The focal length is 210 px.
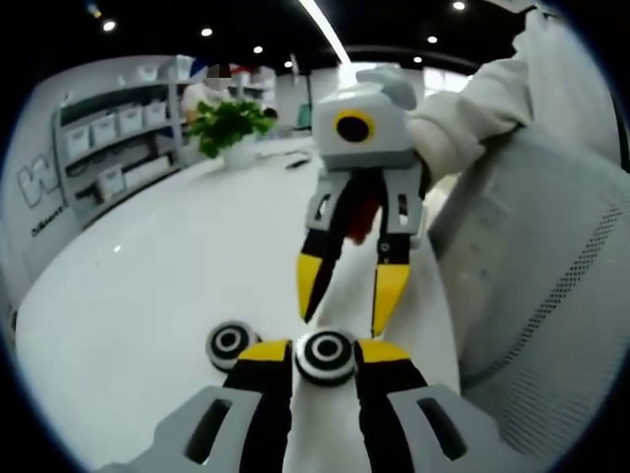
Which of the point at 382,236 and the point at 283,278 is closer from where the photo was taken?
the point at 382,236

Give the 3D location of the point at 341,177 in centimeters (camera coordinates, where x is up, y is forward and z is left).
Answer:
(5.5, 17.1, -1.8)

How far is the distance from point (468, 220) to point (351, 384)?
9.41 inches

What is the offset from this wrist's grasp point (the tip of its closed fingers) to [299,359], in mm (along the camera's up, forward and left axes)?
(-16, 4, 16)

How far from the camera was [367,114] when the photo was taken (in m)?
0.118

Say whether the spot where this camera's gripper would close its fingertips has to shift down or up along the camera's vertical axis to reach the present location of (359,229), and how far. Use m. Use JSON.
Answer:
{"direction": "up", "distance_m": 0.071}

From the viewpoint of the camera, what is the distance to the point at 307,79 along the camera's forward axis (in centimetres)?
166.3

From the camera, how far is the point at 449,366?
0.114 metres

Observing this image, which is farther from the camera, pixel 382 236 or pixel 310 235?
pixel 310 235

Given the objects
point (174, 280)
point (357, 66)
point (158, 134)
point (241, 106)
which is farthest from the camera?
point (357, 66)

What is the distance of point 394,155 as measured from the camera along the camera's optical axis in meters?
0.139

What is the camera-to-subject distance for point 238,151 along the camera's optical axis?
70.9cm

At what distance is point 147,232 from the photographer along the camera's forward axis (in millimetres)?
345

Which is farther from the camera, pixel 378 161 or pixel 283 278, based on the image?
pixel 283 278

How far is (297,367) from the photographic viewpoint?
4.85 inches

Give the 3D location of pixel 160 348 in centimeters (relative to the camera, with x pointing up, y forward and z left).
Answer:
(-9.8, 13.4, 14.7)

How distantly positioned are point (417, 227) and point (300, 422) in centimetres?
14.9

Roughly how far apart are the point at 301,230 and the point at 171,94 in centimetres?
252.2

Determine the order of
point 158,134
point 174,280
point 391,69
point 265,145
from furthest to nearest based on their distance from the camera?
1. point 158,134
2. point 265,145
3. point 174,280
4. point 391,69

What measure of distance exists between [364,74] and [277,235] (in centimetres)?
22.5

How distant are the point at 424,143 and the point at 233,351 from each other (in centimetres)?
25.6

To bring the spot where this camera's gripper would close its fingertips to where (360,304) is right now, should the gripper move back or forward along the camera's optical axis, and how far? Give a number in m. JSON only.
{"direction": "forward", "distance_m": 0.062}

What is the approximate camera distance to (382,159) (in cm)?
14.7

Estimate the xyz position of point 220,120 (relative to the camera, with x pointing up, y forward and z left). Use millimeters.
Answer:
(439, 602, 360)

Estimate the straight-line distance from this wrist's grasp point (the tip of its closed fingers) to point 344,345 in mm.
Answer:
18

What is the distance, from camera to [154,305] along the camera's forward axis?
0.177 m

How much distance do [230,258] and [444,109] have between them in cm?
33.2
